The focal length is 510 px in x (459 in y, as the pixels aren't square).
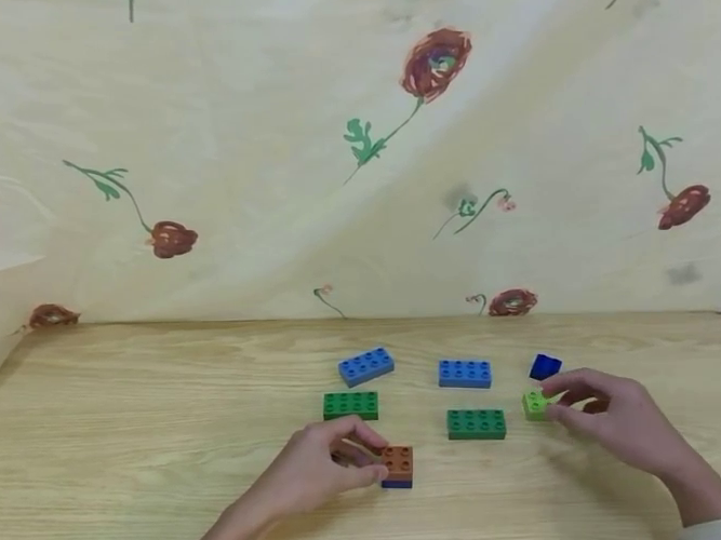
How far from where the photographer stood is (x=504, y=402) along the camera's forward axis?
591 mm

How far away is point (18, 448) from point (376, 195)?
50.5 cm

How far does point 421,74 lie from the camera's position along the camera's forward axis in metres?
0.486

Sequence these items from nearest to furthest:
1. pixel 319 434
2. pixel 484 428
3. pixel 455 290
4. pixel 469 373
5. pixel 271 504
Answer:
pixel 271 504
pixel 319 434
pixel 484 428
pixel 469 373
pixel 455 290

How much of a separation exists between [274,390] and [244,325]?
0.138 metres

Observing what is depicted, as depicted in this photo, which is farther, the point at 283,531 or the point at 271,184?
the point at 271,184

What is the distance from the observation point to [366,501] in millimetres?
512

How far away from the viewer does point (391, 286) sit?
0.694 meters

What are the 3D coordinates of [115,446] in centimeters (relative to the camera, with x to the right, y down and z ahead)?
(-27.3, 22.0, 59.3)

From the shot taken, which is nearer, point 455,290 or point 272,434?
point 272,434

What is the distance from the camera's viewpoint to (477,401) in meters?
0.596

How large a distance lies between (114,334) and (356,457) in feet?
1.337

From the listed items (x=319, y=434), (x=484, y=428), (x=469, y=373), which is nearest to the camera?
(x=319, y=434)

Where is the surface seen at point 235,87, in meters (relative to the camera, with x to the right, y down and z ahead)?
(-0.112, -0.185, 0.489)

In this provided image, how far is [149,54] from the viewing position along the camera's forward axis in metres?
0.472

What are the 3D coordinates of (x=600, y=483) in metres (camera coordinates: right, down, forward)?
(0.251, 0.247, 0.505)

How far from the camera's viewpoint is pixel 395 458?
0.507 m

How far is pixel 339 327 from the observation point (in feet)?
2.400

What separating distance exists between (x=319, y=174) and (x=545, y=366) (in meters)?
0.373

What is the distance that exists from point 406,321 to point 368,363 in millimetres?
119

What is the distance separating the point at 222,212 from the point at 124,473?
328mm

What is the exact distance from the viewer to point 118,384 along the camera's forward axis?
2.179 ft

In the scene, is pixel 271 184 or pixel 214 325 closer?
pixel 271 184
